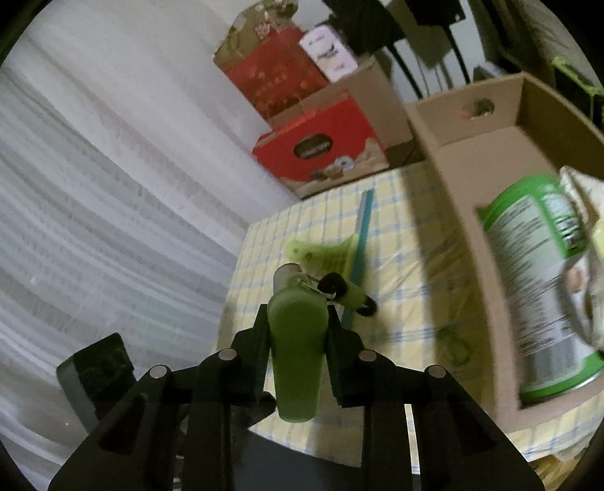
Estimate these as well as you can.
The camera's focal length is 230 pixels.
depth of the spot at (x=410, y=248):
0.26 meters.
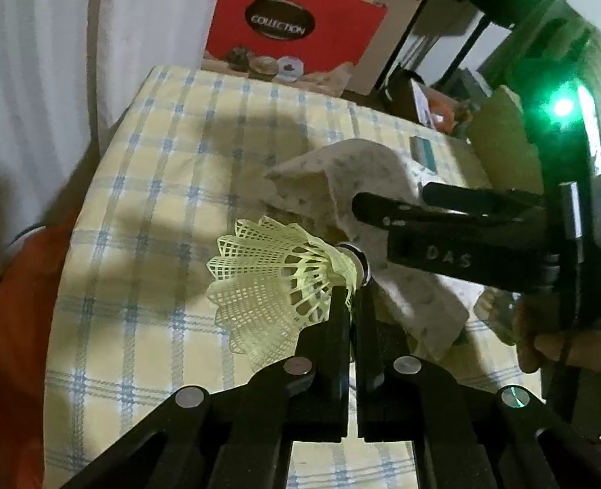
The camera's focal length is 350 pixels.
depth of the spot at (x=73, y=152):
0.30 meters.
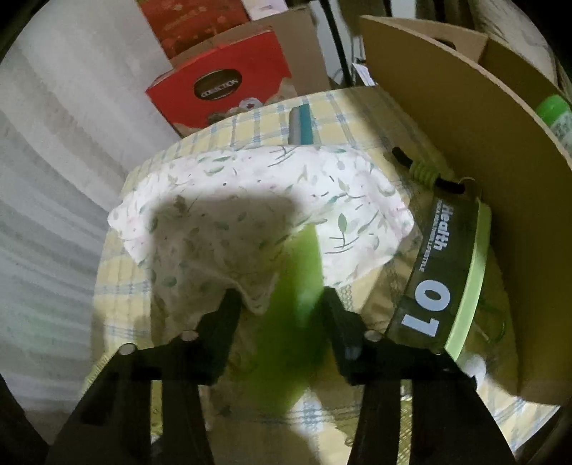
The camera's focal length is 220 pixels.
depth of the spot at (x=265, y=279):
0.12 meters.
